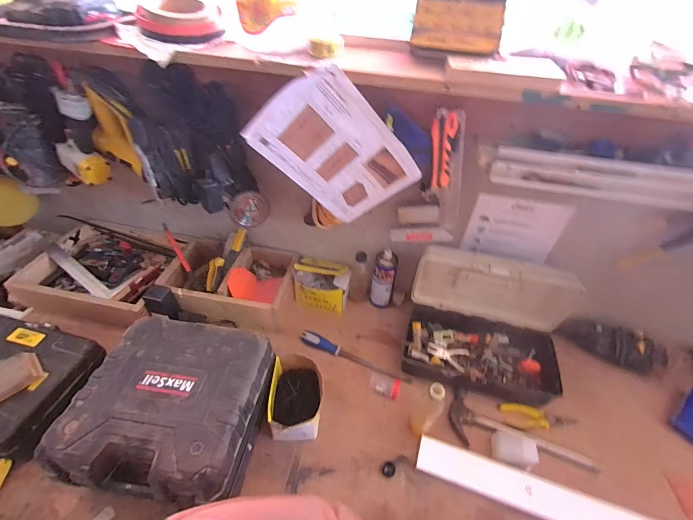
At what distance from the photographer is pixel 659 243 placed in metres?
0.715

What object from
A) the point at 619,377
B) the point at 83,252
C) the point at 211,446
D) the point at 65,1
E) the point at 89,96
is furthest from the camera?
the point at 83,252

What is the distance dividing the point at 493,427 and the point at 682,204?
571 mm

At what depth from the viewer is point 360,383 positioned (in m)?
0.827

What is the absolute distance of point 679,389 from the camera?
83.5 cm

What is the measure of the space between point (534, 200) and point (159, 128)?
84.4 centimetres

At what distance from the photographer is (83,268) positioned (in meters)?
1.065

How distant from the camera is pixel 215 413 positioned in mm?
608

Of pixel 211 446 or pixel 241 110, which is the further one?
pixel 241 110

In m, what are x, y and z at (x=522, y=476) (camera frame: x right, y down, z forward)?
(0.362, 0.445, 0.683)

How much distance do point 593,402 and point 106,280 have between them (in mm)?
1423

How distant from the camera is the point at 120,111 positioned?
74.7cm

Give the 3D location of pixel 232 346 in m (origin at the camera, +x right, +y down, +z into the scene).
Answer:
(-0.241, 0.183, 0.708)

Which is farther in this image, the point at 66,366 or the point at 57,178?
the point at 57,178

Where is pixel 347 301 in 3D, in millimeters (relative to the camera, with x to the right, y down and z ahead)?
(2, 128, 1024)

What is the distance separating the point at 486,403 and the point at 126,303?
1.006 meters

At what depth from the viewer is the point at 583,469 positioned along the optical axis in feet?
2.354

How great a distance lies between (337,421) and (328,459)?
0.081 meters

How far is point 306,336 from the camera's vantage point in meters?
0.906

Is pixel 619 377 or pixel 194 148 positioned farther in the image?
pixel 619 377

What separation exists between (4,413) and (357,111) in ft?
3.075

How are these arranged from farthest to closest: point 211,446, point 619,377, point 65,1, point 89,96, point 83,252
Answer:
point 83,252
point 619,377
point 89,96
point 65,1
point 211,446

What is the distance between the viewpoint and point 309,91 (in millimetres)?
580
